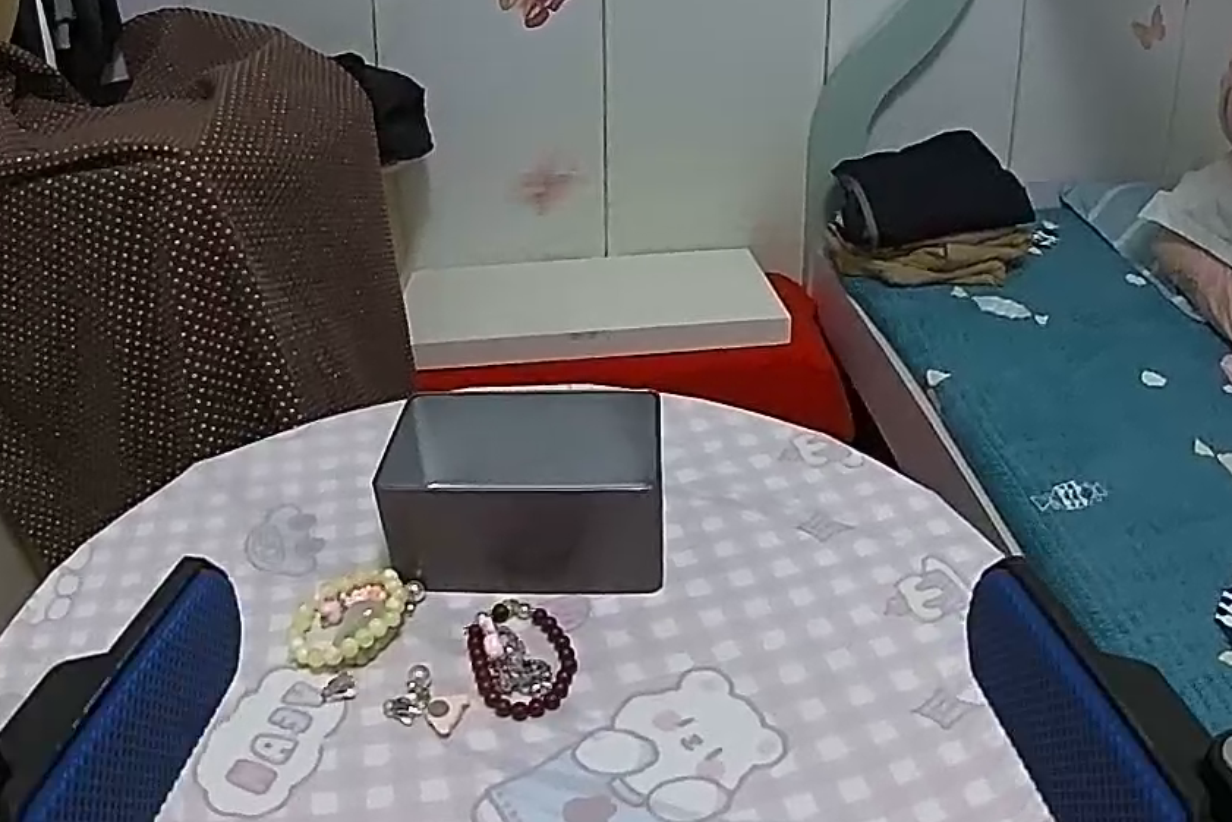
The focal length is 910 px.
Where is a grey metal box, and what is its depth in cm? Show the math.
Position in the image: (503, 493)
Opposite edges: (375, 494), (661, 490)
Span in pixels = sqrt((661 - 375)**2 + (494 - 490)**2) = 286 px
Physical span ~ 14.0 cm
Distance = focal length * physical span / span in pixels = 910 * 14.0 / 286 = 44.5 cm
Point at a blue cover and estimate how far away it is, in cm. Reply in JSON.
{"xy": [1048, 419], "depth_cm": 104.6}
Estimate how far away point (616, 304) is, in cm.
148.5
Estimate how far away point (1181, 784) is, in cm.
6.0
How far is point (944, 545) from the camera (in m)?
0.464
